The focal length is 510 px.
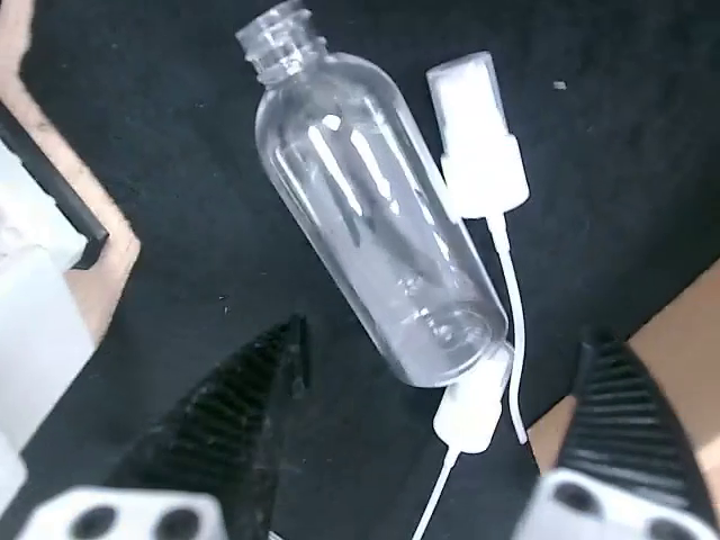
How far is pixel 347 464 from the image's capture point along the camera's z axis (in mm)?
228

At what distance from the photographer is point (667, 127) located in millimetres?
161

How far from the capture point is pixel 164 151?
0.16 metres

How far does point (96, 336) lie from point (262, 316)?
0.06 metres

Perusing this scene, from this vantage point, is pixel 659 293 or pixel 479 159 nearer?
pixel 479 159

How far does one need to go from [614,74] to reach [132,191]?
15.5 centimetres

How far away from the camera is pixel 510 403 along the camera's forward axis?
8.30 inches

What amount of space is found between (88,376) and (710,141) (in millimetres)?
237

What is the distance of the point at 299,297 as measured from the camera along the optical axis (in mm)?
188

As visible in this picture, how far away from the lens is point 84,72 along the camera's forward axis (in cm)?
15.1

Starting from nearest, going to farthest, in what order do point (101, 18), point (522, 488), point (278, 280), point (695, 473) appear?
point (695, 473) → point (101, 18) → point (278, 280) → point (522, 488)

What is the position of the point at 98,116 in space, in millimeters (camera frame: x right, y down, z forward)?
(-78, -46, 157)

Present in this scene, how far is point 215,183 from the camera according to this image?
16.8 cm

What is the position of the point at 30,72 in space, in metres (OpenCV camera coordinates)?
(-0.095, -0.057, 0.151)

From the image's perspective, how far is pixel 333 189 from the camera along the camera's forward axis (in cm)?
13.9

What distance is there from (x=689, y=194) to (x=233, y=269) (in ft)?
0.52

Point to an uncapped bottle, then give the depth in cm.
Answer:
[371, 225], 14.3 cm

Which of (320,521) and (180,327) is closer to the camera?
(180,327)
